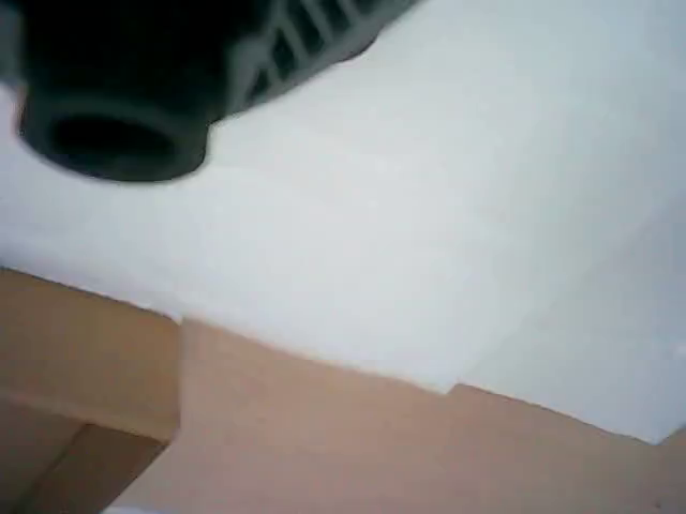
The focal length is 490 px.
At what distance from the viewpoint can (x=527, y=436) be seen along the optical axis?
0.657 feet

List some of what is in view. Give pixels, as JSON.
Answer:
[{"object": "sleeve", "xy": [107, 106]}]

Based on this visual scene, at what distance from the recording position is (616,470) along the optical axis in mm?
199
